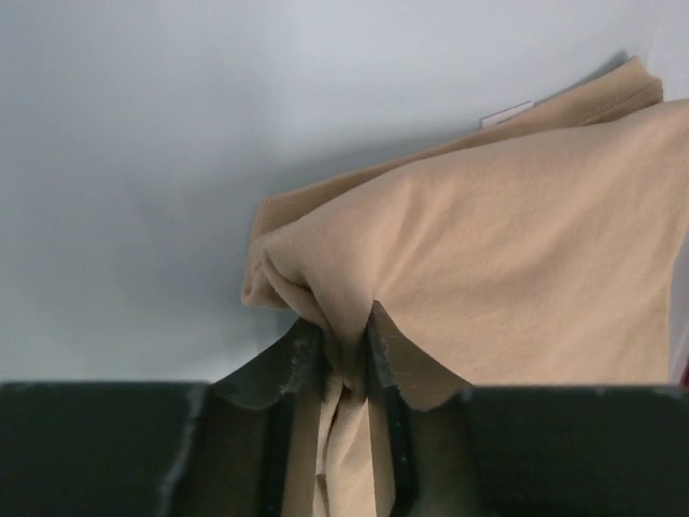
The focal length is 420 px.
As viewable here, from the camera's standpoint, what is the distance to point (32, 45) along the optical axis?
0.089m

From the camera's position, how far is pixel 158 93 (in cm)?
10.4

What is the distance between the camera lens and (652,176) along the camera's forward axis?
0.680 ft

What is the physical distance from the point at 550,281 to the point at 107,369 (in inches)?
6.99

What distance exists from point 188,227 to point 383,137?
7.0 cm

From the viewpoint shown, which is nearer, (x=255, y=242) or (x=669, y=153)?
(x=255, y=242)

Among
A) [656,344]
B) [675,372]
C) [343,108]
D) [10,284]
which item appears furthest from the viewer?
[675,372]

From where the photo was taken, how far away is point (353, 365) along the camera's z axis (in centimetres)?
12.4

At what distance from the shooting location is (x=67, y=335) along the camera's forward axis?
4.34 inches

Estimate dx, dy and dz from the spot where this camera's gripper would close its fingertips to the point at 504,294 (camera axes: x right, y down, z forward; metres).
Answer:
(0.069, -0.003, 0.026)

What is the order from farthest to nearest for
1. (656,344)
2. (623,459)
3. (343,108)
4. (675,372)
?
(675,372) > (656,344) > (343,108) > (623,459)

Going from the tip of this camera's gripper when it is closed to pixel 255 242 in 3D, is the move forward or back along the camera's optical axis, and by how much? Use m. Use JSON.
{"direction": "back", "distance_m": 0.025}

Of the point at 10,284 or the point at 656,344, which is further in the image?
the point at 656,344

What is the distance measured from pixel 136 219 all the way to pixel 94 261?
0.015m

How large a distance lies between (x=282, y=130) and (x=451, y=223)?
0.067m

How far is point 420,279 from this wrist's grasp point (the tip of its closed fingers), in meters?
0.030

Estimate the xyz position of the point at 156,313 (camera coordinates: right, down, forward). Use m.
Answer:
(-0.055, 0.016, 0.121)

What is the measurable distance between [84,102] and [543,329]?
0.644ft

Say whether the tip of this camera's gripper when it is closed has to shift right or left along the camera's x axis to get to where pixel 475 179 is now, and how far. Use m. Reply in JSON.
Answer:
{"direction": "right", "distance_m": 0.048}

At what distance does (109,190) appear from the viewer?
4.13 inches

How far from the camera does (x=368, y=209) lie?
12.5 cm

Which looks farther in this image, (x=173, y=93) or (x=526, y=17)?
(x=526, y=17)

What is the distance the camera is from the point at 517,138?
16.4cm

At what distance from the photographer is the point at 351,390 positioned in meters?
0.127

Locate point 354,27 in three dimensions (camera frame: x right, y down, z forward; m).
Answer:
(0.003, -0.069, 0.124)

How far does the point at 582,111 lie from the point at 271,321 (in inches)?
6.33

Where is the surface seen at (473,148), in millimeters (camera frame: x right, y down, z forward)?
(48, -42, 157)
